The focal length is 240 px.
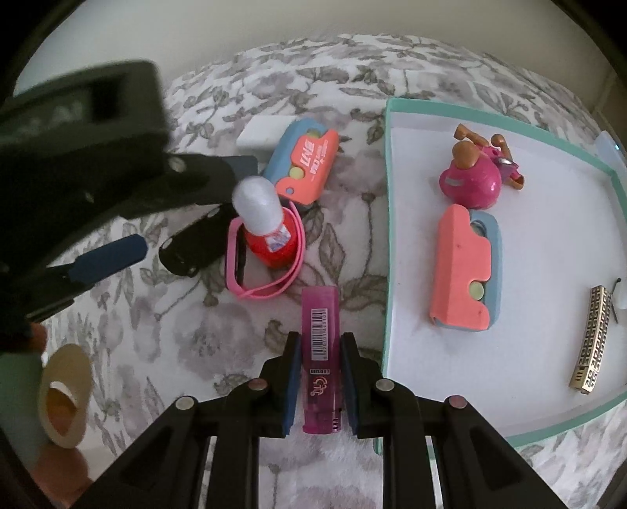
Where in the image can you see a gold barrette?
(592, 341)

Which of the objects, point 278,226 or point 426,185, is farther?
point 426,185

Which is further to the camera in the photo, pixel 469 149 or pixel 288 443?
pixel 288 443

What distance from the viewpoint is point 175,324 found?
168 millimetres

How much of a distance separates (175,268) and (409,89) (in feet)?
0.922

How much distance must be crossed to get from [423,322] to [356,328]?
4.1cm

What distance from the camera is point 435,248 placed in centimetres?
13.9

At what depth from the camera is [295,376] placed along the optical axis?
0.305 feet

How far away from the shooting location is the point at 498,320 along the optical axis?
0.387ft

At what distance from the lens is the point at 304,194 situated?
15.1 centimetres

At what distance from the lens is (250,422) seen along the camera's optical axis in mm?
62

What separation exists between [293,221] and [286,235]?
2.0cm

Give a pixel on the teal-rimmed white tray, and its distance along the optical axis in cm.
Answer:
[413,222], 14.6 cm

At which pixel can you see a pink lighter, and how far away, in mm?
(319, 345), 118 mm

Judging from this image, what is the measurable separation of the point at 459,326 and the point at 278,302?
11.0 centimetres

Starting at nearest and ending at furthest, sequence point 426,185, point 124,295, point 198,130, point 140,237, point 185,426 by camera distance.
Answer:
point 185,426, point 140,237, point 426,185, point 124,295, point 198,130

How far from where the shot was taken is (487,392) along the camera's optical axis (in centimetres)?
10.8

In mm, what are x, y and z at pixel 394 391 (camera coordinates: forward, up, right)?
(77, -41, 27)

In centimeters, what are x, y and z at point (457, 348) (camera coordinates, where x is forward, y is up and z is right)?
(12.1, -4.3, 8.3)

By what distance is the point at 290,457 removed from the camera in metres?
0.124
